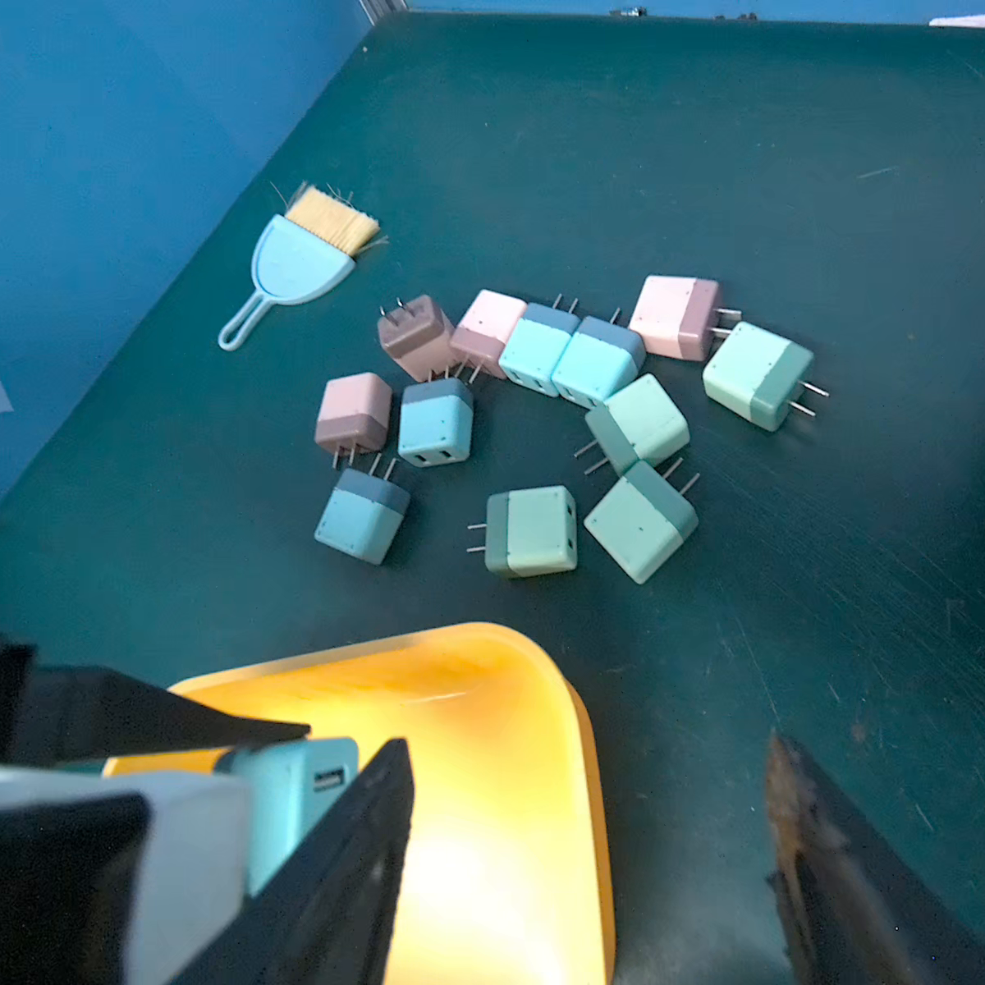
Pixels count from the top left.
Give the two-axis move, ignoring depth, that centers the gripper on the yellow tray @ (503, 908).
left: 3.5 centimetres, down: 19.3 centimetres
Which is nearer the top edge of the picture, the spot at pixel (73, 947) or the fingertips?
the fingertips
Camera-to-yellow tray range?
25.3 centimetres
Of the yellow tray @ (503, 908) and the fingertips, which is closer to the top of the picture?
the fingertips
